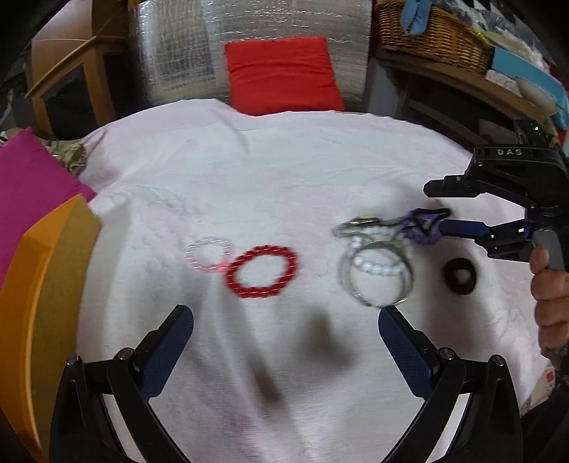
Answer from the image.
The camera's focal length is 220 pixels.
<question>Which is nearest the camera out of pixel [112, 183] and pixel [214, 78]?</question>
<answer>pixel [112, 183]</answer>
<question>Say how far pixel [467, 271] is from pixel [142, 125].</question>
<answer>around 67.4 centimeters</answer>
<question>what is distance of pixel [413, 294] to the camera</question>
<answer>around 16.7 centimeters</answer>
